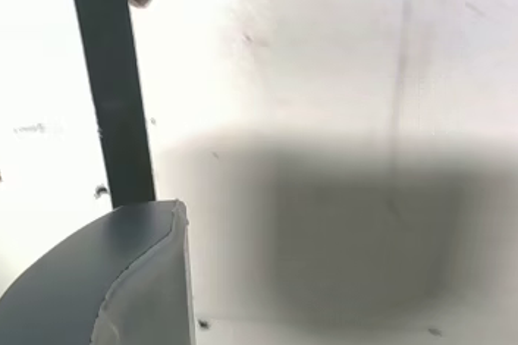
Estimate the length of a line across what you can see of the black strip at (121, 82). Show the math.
Physical size ≈ 1.9 cm
Opposite edges: (90, 87), (139, 80)
Apparent size = √((139 − 90)² + (87 − 80)²) = 49 px
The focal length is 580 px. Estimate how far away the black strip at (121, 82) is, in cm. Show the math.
Distance from the camera = focal length × physical size ÷ apparent size = 580 × 1.9 ÷ 49 = 22.5 cm
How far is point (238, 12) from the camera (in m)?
0.192
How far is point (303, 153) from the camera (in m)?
0.216
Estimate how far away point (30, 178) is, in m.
0.245
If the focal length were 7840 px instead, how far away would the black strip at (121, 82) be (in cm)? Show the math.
Distance from the camera = focal length × physical size ÷ apparent size = 7840 × 1.9 ÷ 49 = 304.0 cm
